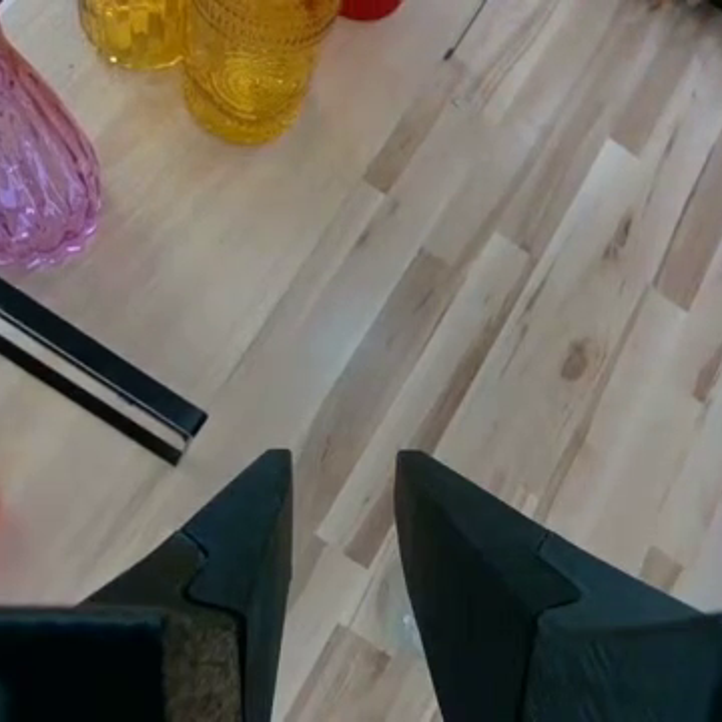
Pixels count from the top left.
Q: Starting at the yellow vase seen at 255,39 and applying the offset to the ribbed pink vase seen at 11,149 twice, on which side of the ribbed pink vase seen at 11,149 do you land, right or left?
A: Left.
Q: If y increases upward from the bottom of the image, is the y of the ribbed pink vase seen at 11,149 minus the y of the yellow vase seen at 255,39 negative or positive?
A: Negative.
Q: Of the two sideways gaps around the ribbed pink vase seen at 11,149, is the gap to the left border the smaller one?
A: Yes.
